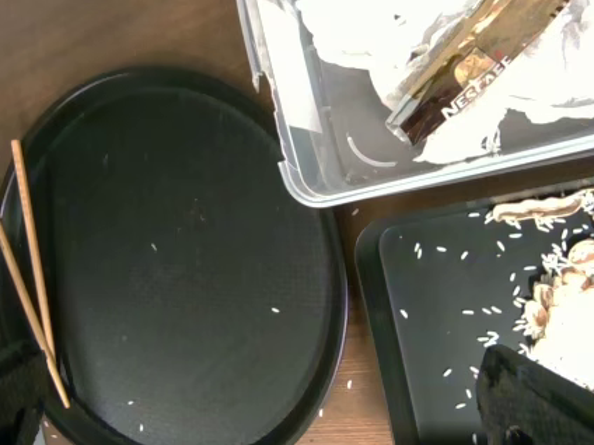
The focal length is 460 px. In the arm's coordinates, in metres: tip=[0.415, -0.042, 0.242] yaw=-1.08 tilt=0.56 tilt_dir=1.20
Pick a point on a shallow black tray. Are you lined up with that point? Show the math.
Shallow black tray: pixel (436, 286)
Where the gripper would land: (392, 247)
Error right in the image ~ 0.030 m
Error up in the image ~ -0.025 m
Image right, in the arm's axes = (cos(yaw), sin(yaw)) = (cos(-1.08), sin(-1.08)) = (0.471, -0.882)
Image up, in the arm's axes = (-sin(yaw), cos(yaw)) = (0.882, 0.471)
Move = error right * image right + error up * image up = 0.030 * (0.471, -0.882) + (-0.025) * (0.882, 0.471) = (-0.008, -0.038) m
New position = tip + move = (0.415, -0.042) + (-0.008, -0.038) = (0.407, -0.080) m
Distance to move = sqrt((-0.008)**2 + (-0.038)**2) = 0.039 m
Lined up (within 0.02 m)? 0.039 >= 0.02, so no
